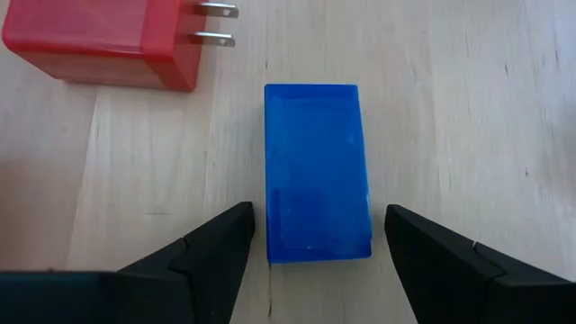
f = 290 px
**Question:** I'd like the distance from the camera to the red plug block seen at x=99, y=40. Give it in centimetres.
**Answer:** The camera is 9.4 centimetres from the red plug block seen at x=99, y=40.

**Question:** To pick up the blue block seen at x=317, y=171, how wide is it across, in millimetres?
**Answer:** It measures about 33 millimetres.

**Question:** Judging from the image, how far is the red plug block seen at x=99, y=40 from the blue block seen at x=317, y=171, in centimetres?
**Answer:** Estimated: 8.3 centimetres.

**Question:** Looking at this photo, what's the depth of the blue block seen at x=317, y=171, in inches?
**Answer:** It's roughly 3.8 inches from the lens.

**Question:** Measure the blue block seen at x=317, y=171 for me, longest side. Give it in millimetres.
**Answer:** Around 59 millimetres long.

